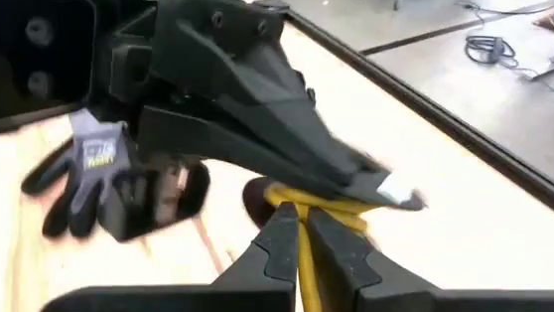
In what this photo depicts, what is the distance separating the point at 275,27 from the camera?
13.6 centimetres

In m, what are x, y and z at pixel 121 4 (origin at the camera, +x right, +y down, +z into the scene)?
(-0.062, -0.060, 0.128)

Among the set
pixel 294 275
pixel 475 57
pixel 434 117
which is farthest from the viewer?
pixel 475 57

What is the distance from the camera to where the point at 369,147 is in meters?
0.427

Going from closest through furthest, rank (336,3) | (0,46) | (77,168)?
(0,46)
(77,168)
(336,3)

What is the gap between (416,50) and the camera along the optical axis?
233.3cm

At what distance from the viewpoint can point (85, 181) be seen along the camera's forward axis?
34.5 centimetres

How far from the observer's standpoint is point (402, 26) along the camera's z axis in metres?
2.610

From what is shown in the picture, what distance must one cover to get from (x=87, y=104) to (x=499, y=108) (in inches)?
88.00

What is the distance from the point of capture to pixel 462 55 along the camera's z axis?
91.37 inches

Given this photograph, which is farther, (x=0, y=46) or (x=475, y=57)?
(x=475, y=57)

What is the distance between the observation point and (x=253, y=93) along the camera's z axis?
118mm

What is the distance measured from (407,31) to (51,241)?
2.764 metres

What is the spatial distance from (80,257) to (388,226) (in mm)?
309

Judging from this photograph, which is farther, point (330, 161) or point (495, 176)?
point (495, 176)

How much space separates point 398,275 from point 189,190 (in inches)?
5.54

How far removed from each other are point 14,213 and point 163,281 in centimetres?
18.6

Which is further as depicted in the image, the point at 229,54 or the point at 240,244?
the point at 240,244

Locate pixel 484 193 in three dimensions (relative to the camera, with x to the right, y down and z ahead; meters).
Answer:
(0.246, 0.044, 0.381)

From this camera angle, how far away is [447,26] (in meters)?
2.654

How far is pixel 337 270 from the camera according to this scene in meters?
0.069

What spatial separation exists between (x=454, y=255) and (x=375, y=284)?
31.6 centimetres

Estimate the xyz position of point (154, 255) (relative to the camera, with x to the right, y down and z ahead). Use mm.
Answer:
(-118, 96, 305)
